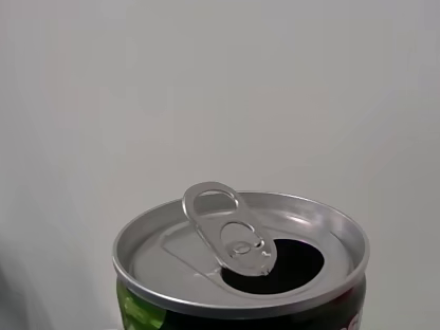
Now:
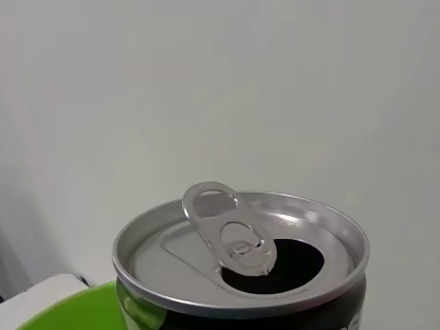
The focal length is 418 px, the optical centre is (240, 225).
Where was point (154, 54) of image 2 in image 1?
[227, 157]
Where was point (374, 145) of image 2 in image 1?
[363, 208]
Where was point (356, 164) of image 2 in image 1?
[354, 220]
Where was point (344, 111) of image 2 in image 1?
[346, 190]
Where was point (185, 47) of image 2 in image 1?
[250, 154]
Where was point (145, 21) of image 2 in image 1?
[223, 138]
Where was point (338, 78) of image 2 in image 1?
[342, 173]
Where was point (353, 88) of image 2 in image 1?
[350, 178]
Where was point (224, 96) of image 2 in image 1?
[274, 183]
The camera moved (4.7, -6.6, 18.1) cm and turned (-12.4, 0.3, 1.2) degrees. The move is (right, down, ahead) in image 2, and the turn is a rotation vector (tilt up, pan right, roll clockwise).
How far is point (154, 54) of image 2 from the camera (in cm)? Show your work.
Same point in image 1: (227, 157)
Lens distortion: small
Without the rotation = (227, 157) rotated by (12.4, -0.3, -1.2) degrees = (221, 59)
Disparity in x = 221 - 154 = 67 px
Pixels from centre = 221 - 240 = -19 px
Depth = (focal length * move right - pixels from centre * move ahead) / disparity = (418 * 4.7 - (-19) * 18.1) / 67 = (1964.6 - (-343.9)) / 67 = 2308.5 / 67 = 34.5 cm
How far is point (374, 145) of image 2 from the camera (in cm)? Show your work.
Same point in image 1: (363, 208)
Lens distortion: small
Without the rotation = (363, 208) rotated by (12.4, -0.3, -1.2) degrees = (363, 113)
Disparity in y = 113 - 145 = -32 px
Pixels from centre = 113 - 225 = -112 px
Depth = (focal length * move down - pixels from centre * move ahead) / disparity = (418 * (-6.6) - (-112) * 18.1) / (-32) = (-2758.8 - (-2027.2)) / (-32) = -731.6 / (-32) = 22.9 cm
